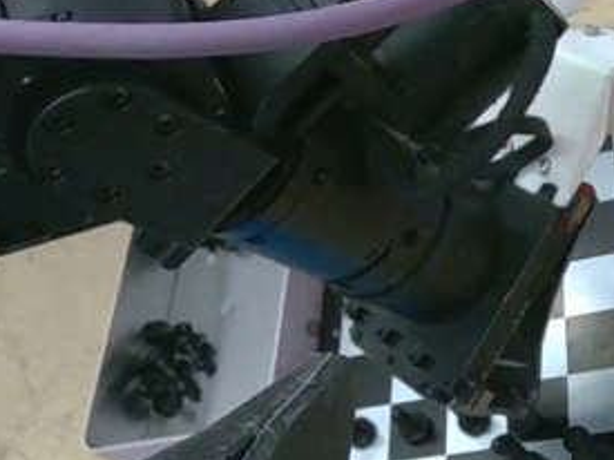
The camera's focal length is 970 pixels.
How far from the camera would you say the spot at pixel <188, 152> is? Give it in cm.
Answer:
25.1 cm
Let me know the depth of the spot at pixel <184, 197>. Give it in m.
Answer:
0.261 m
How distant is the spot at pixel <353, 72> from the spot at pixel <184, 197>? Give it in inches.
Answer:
2.1 in
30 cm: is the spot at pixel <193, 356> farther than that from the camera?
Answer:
Yes
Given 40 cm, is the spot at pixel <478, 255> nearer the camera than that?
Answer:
Yes
